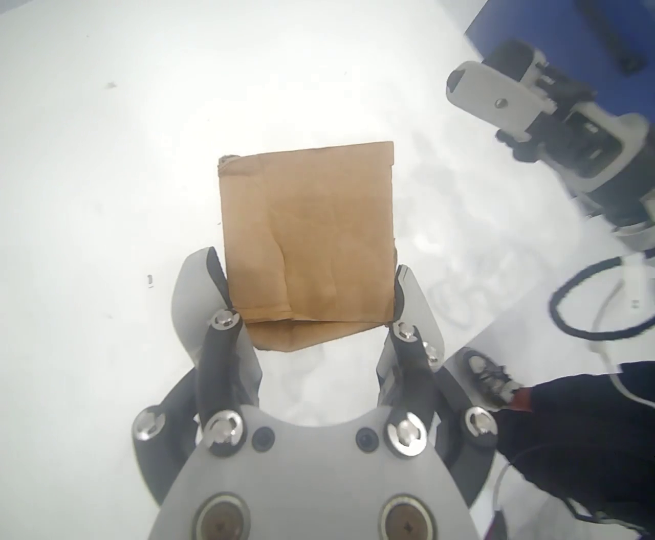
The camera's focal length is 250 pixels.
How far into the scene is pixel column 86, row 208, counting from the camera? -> 21.0 centimetres
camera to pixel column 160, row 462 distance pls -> 6.2 centimetres
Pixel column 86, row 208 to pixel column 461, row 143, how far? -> 41.7 centimetres
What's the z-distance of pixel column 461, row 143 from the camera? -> 30.2 centimetres
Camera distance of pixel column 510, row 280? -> 28.4 centimetres
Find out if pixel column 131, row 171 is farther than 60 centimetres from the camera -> no
